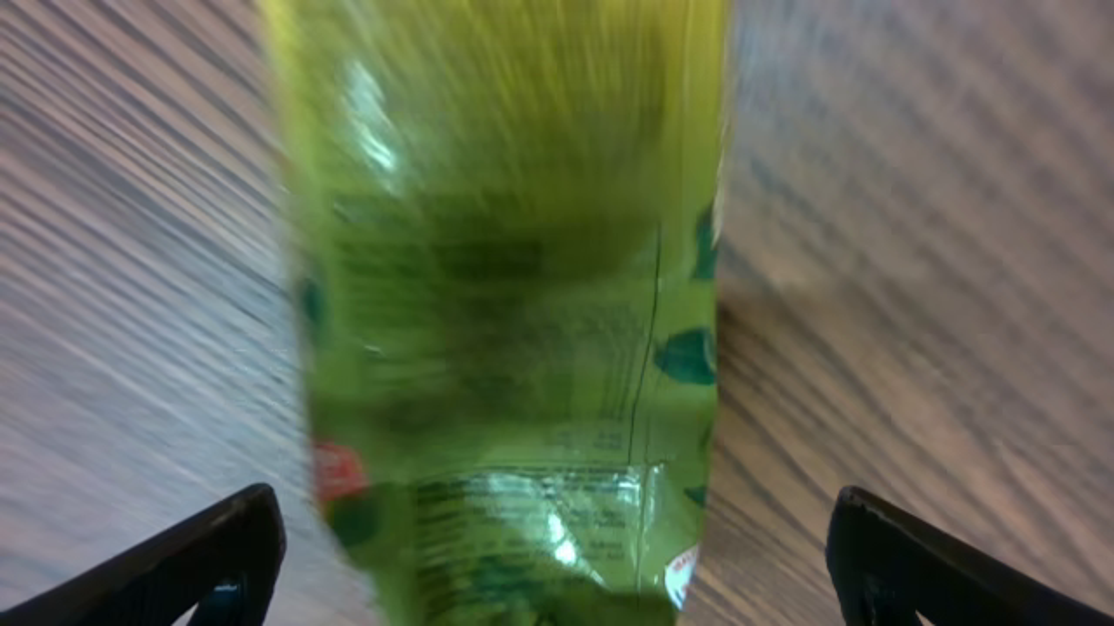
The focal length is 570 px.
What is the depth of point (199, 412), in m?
0.123
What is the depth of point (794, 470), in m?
0.128
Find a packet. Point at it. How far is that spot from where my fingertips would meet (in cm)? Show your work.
Where the fingertips would meet: at (550, 517), depth ≈ 9.5 cm
Packet: at (500, 122), depth ≈ 9.7 cm
Forward = object depth - fingertip depth = 9.7 - 9.5 = 0.2 cm
Right of the fingertips ≈ -0.9 cm
Down from the fingertips ≈ -6.7 cm
Straight-line distance = sqrt(forward^2 + right^2 + down^2) = sqrt(0.2^2 + (-0.9)^2 + (-6.7)^2) = 6.8 cm
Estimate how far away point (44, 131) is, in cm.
10.1
